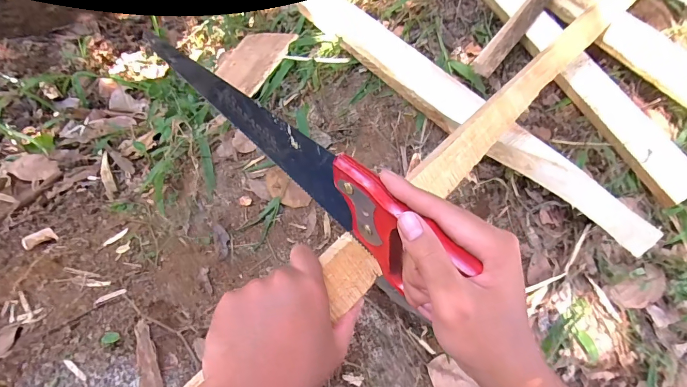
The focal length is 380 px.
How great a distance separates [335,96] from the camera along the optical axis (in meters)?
0.693

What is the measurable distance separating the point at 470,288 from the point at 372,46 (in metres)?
0.531

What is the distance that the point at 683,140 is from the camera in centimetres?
58.8

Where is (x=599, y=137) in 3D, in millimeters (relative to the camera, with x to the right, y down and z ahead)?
(398, -87, 596)

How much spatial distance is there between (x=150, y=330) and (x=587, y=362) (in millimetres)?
586

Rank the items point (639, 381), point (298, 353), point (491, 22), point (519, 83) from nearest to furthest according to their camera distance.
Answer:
point (298, 353)
point (519, 83)
point (639, 381)
point (491, 22)

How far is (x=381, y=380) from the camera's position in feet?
1.587

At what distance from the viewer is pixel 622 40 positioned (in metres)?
0.605

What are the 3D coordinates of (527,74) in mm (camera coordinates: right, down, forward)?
(238, -153, 497)

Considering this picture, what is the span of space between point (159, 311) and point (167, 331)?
0.104 ft

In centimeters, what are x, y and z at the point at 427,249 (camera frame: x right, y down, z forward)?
(5.6, 3.7, 25.4)

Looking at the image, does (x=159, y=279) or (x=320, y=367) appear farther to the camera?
(x=159, y=279)

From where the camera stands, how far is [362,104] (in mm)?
654

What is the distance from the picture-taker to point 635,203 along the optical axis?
1.910 feet

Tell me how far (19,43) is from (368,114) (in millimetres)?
1391

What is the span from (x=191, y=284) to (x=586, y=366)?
22.10 inches

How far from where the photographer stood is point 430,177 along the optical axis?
416mm

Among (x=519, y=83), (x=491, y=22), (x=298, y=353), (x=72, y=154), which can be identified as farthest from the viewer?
(x=72, y=154)

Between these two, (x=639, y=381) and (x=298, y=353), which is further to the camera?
(x=639, y=381)

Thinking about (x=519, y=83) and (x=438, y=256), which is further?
(x=519, y=83)

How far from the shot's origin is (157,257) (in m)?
0.551

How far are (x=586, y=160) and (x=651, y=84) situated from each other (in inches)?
6.34

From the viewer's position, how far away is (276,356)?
0.943ft
